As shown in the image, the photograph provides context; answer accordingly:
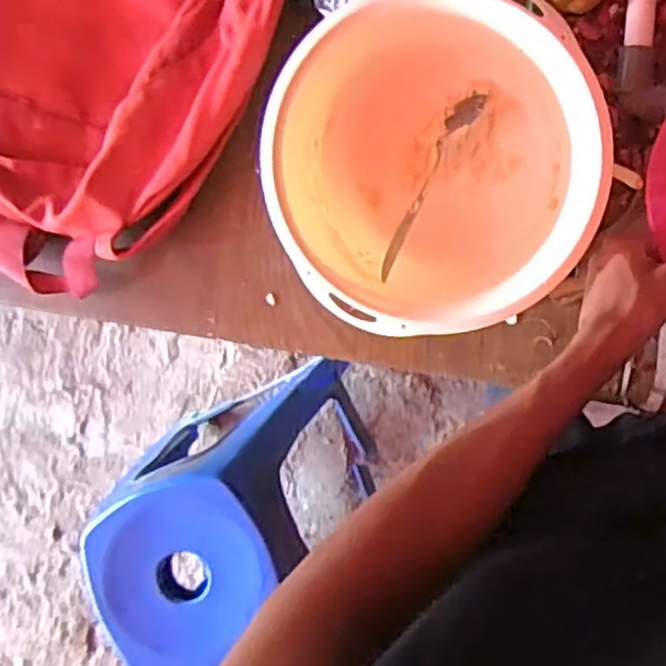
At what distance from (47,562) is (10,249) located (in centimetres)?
117.5

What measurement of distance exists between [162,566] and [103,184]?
60.4 cm

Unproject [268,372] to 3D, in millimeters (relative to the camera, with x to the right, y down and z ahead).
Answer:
(-110, 68, 1475)

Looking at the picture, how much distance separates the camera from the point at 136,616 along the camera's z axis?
1044 millimetres

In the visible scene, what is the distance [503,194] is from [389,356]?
0.566ft

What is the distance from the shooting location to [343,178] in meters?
0.598

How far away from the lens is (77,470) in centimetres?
163.6

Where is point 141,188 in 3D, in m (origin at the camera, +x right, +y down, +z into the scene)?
(-0.148, -0.121, 0.610)

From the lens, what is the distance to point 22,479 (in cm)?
164.9

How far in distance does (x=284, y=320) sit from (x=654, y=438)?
33.4cm

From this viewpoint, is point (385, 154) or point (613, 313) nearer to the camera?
point (613, 313)

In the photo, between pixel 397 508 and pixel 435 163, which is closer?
pixel 397 508

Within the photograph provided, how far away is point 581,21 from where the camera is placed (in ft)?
1.774

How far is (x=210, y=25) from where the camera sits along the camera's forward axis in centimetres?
59.0

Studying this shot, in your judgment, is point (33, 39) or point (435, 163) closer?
point (435, 163)

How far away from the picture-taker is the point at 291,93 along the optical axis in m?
0.531

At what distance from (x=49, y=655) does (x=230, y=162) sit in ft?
4.541

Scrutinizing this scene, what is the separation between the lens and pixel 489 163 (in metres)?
0.580

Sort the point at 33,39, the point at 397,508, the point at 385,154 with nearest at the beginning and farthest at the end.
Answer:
the point at 397,508 < the point at 385,154 < the point at 33,39

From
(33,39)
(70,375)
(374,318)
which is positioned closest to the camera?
(374,318)

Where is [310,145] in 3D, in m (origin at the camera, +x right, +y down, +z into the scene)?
(-0.014, -0.151, 0.568)

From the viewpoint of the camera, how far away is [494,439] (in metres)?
0.393

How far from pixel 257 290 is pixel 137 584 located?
21.55 inches
